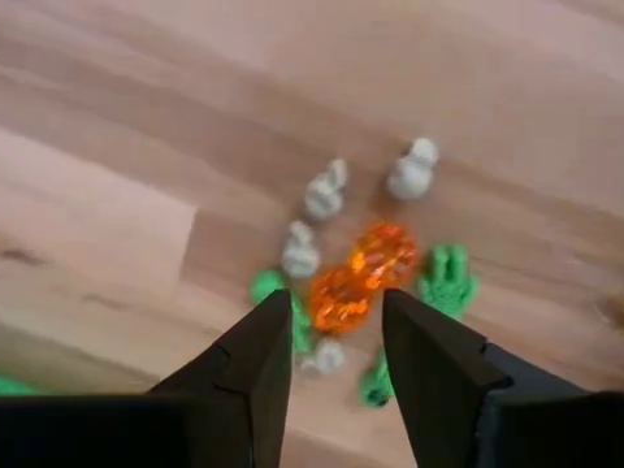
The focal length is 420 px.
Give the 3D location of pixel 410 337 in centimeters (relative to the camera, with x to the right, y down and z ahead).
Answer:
(1.9, 2.1, 8.4)

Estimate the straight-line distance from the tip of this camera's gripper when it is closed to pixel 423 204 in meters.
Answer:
0.051

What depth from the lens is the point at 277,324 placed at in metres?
0.082

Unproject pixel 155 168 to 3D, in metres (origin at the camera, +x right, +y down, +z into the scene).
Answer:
(-0.056, -0.023, 0.148)

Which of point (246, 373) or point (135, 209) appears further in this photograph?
point (135, 209)

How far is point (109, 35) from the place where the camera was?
0.433 feet

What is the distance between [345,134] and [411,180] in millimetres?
26

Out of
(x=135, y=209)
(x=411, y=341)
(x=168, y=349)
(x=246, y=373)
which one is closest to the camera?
(x=246, y=373)

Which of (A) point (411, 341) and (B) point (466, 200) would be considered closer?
(A) point (411, 341)

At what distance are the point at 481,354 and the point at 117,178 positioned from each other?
13.4 cm

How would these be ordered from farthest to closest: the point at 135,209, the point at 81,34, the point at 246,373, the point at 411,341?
the point at 135,209 > the point at 81,34 > the point at 411,341 > the point at 246,373

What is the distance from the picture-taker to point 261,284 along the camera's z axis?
0.516 feet

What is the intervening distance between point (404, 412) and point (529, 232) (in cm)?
8.3

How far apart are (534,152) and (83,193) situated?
0.156 metres

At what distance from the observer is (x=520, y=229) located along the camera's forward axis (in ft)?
0.461

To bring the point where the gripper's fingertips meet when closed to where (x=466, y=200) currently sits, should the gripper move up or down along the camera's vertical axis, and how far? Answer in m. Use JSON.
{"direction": "up", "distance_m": 0.029}

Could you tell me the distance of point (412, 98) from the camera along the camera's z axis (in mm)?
129

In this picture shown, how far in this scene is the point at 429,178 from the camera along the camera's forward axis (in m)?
0.132

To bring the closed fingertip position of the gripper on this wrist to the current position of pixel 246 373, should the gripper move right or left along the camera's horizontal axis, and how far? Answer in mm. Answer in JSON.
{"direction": "left", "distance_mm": 18}

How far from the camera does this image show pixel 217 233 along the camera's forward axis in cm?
15.5

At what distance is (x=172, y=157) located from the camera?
5.73 inches

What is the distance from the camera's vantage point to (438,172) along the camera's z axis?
13.6cm

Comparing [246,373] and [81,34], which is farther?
[81,34]

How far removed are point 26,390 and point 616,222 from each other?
0.835ft

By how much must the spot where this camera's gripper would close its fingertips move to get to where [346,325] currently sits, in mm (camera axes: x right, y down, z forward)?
(4, 15, 45)

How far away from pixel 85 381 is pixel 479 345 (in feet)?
0.614

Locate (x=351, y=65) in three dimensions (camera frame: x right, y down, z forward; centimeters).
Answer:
(1.2, -5.1, 12.7)
